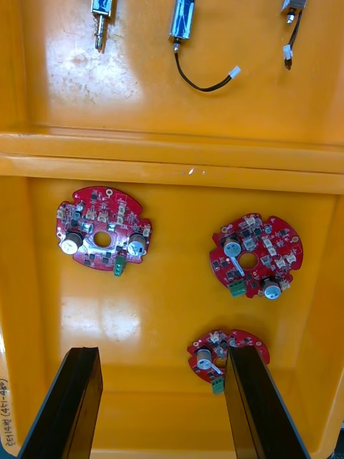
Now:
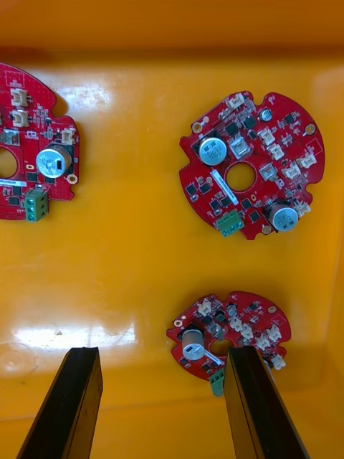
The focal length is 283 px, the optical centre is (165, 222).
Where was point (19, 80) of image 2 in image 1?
[123, 198]
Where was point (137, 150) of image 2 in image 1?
[185, 237]
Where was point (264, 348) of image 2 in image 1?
hidden
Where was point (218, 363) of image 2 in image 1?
[219, 372]
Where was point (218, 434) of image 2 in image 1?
[213, 419]
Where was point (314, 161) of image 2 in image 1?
[295, 260]
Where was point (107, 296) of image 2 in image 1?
[152, 321]
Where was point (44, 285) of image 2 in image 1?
[113, 310]
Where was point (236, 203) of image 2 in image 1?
[243, 275]
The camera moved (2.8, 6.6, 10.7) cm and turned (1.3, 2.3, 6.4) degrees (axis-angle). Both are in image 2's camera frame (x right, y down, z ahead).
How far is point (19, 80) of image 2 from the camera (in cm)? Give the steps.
In image 1: (123, 198)
Lens distortion: small
With the camera's turn undone = (123, 198) rotated by (-1.3, -2.3, -6.4) degrees = (109, 210)
Parallax in y = 210 - 80 = 130 px
Pixels from centre = 210 - 222 = -12 px
Depth = (focal length × move down - pixels from centre × move ahead) / parallax = (283 × 6.6 - (-12) × 10.7) / 130 = (1867.8 - (-128.4)) / 130 = 1996.2 / 130 = 15.4 cm
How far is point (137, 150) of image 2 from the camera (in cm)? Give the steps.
In image 1: (185, 237)
Lens distortion: small
With the camera's turn undone = (185, 237) rotated by (-1.3, -2.3, -6.4) degrees = (176, 242)
Parallax in y = 242 - 150 = 92 px
Pixels from centre = 242 - 222 = 20 px
Depth = (focal length × move down - pixels from centre × move ahead) / parallax = (283 × 6.6 - 20 × 10.7) / 92 = (1867.8 - 214) / 92 = 1653.8 / 92 = 18.0 cm
